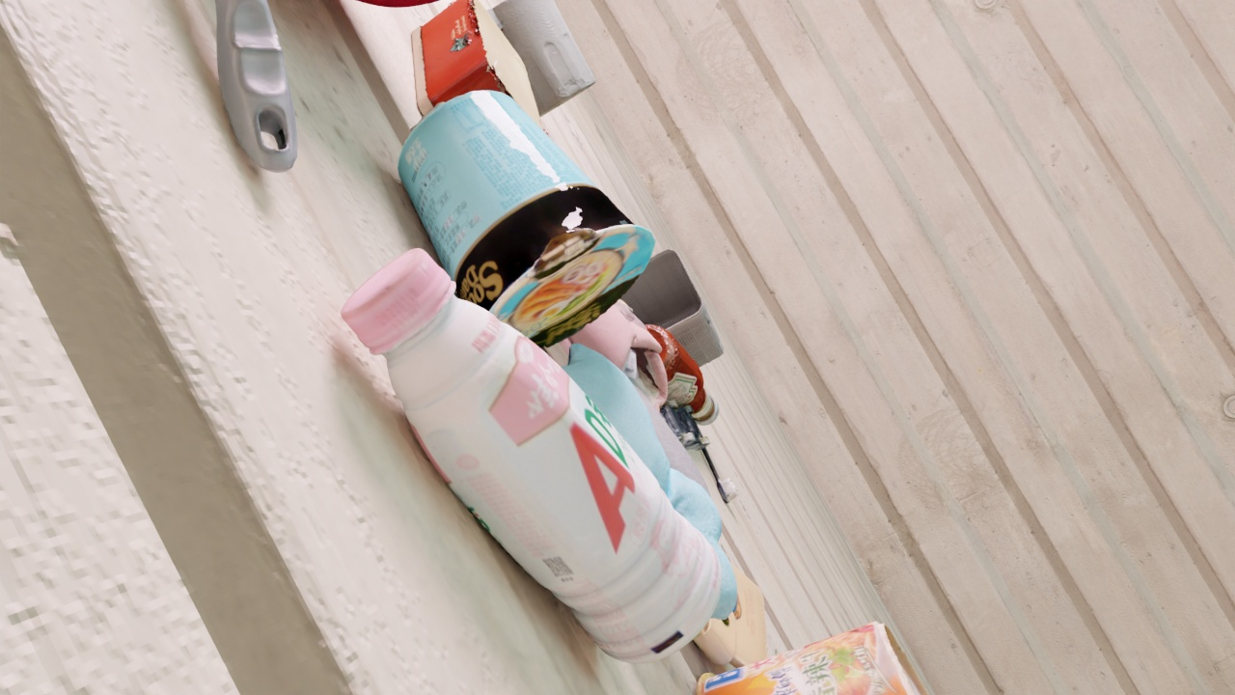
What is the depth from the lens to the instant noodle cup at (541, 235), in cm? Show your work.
Edge pixels: (413, 128), (604, 313)
Real span parallel to the image plane ≈ 14.6 cm
Apparent span = √((604 - 413)² + (313 - 128)²) = 266 px
Focal length ≈ 890 px
Depth = focal length · real span / apparent span = 890 · 14.6 / 266 = 48.8 cm
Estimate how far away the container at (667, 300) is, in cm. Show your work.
Edge pixels: (652, 257), (708, 363)
Real span parallel to the image plane ≈ 12.8 cm
Apparent span = √((708 - 652)² + (363 - 257)²) = 120 px
Depth = focal length · real span / apparent span = 890 · 12.8 / 120 = 94.9 cm
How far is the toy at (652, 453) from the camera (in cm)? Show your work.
Edge pixels: (577, 344), (736, 608)
Real span parallel to the image plane ≈ 16.7 cm
Apparent span = √((736 - 577)² + (608 - 344)²) = 308 px
Depth = focal length · real span / apparent span = 890 · 16.7 / 308 = 48.3 cm
